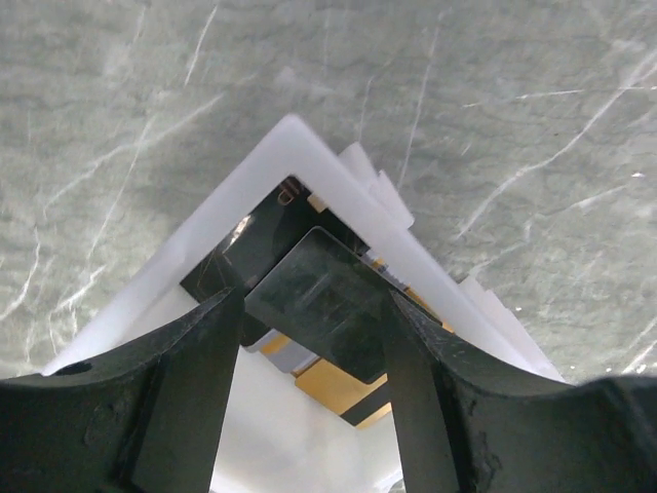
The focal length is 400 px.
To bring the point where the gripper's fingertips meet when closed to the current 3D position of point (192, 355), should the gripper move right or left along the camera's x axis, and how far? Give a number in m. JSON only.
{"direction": "left", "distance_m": 0.033}

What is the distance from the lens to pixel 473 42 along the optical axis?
159mm

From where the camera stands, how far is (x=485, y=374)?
0.08 metres

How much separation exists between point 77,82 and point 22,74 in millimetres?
21

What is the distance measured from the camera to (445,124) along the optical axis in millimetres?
173

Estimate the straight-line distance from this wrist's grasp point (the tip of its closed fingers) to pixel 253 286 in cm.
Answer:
5.0

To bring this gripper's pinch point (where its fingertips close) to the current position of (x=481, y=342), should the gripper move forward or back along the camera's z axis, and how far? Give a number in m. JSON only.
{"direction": "back", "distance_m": 0.025}

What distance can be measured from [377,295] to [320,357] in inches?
1.81

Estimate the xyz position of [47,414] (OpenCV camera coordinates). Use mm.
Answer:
(-34, 20, 48)

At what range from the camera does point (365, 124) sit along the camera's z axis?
0.17 metres

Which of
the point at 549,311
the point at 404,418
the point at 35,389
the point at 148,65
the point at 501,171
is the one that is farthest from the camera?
the point at 549,311

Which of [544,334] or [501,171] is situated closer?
[501,171]

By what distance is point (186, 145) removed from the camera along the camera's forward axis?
0.17 m

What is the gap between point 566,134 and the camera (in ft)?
0.58

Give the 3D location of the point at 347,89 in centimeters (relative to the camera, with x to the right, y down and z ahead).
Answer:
(0.8, -6.6, 16.5)

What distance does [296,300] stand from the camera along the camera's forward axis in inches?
7.33

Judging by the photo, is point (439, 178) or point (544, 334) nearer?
point (439, 178)

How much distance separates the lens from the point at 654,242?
201 mm

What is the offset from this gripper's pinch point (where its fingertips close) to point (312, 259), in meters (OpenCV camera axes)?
(-0.008, -0.014, 0.028)

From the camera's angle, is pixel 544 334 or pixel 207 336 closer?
pixel 207 336

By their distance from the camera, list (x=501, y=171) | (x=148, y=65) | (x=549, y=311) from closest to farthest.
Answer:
(x=148, y=65) → (x=501, y=171) → (x=549, y=311)

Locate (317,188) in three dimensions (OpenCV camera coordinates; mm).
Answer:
(-2, -15, 102)

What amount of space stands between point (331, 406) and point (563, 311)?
0.14 meters

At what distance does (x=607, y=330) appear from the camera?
224 millimetres

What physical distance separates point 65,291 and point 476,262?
209mm

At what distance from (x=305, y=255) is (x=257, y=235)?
2.3 centimetres

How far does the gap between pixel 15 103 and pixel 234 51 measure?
0.09m
